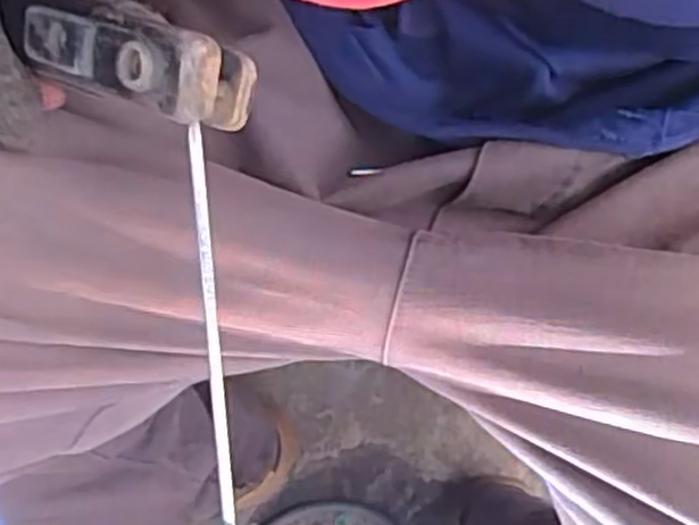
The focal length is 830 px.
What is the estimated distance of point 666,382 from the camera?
0.283 meters

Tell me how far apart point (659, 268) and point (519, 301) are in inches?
2.05

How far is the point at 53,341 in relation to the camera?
0.303 m

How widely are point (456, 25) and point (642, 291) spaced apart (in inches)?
5.70

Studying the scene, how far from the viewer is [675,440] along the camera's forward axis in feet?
0.919

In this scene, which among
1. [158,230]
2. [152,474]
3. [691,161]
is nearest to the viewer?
[158,230]

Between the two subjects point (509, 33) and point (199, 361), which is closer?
point (199, 361)

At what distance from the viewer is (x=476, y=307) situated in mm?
294

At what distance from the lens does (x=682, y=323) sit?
0.944 feet

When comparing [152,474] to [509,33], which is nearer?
[509,33]

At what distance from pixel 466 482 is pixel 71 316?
0.497 meters

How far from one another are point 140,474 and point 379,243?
0.276 m

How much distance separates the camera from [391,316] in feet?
0.985

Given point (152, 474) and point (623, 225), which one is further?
point (152, 474)

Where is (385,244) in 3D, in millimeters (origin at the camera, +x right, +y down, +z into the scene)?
(14, -6, 306)

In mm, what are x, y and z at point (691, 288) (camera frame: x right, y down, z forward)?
(122, 10, 293)

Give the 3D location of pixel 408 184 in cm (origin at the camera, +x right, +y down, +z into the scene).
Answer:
(2.5, -3.2, 35.4)

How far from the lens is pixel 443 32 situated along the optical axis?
0.373 meters

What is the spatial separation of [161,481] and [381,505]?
263 millimetres

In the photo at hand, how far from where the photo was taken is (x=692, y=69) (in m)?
0.348

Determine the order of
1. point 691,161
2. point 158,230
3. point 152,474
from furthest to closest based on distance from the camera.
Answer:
point 152,474 → point 691,161 → point 158,230

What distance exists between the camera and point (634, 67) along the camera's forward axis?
358mm

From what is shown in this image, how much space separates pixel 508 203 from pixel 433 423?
42.2cm
